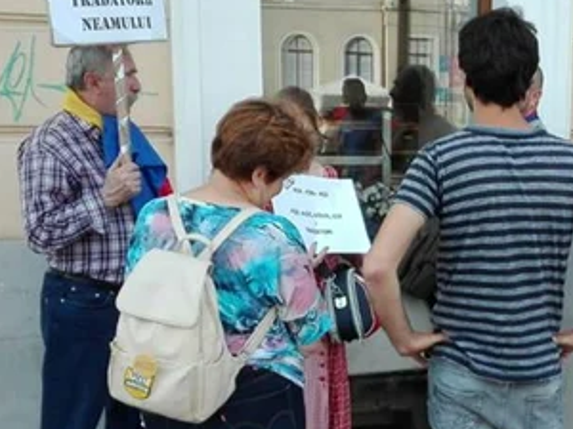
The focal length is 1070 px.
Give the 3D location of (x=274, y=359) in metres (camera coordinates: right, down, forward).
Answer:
(-0.03, 0.38, 2.80)

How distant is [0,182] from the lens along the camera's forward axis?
4.38 meters

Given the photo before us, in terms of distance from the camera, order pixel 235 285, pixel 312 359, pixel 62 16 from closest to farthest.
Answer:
pixel 235 285 < pixel 62 16 < pixel 312 359

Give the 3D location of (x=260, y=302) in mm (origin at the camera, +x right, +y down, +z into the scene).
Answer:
(-64, 226, 2779)

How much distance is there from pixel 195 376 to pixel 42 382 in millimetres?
1523

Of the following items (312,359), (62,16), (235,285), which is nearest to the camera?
(235,285)

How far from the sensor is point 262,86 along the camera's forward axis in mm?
4685

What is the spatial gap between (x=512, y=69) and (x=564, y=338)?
2.51ft

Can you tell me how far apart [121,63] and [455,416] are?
5.11 feet

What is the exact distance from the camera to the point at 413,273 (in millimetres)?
4657

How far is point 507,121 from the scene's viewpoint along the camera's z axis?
2.85m

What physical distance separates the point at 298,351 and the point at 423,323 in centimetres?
208

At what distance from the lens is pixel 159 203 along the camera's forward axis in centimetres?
287

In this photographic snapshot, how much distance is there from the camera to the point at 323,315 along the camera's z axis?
2.92 metres

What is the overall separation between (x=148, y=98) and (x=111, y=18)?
37.4 inches

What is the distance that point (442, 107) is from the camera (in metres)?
5.35

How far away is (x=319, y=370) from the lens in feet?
14.0

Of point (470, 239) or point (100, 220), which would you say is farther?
point (100, 220)

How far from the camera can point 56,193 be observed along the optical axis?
3700mm

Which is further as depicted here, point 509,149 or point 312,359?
point 312,359

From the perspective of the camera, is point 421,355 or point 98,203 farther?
point 98,203

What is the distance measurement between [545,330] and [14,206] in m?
2.36

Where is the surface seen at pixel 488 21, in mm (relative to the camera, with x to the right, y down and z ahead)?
(538, -517, 2854)
